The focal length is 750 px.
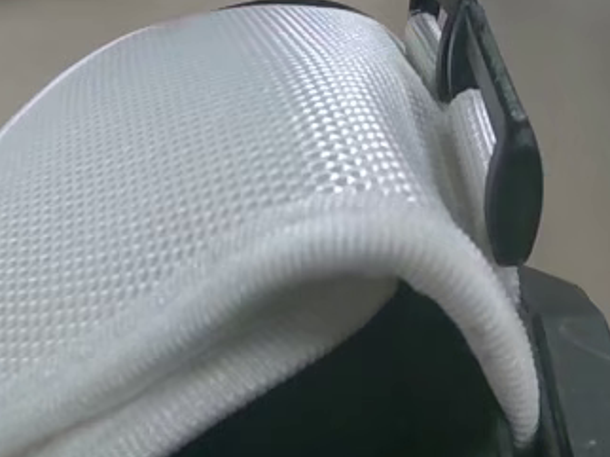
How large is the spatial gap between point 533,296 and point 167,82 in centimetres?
4.8

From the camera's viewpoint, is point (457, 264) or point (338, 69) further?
point (338, 69)

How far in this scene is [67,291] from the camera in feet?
0.223

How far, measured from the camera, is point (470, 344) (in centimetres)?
6.2

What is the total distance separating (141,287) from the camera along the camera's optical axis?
6.3 cm

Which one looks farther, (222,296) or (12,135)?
(12,135)

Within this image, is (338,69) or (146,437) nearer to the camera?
(146,437)

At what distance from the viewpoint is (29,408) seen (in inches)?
2.44

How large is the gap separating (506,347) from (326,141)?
23 mm

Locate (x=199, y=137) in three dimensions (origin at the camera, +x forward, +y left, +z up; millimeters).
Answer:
(75, 10, 9)

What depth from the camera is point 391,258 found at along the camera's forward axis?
0.185ft

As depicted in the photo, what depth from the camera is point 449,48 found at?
0.312 ft

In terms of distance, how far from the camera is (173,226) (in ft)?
0.216

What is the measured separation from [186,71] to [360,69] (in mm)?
22

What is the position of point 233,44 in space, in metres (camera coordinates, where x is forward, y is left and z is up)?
(0.093, 0.008, 0.022)

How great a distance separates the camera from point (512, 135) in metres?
0.070

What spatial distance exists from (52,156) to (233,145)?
0.096ft

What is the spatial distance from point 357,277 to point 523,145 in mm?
21

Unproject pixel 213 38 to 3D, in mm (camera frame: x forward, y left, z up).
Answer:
(96, 11, 23)

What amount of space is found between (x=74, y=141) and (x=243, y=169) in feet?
0.104

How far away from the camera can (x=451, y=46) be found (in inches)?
3.71
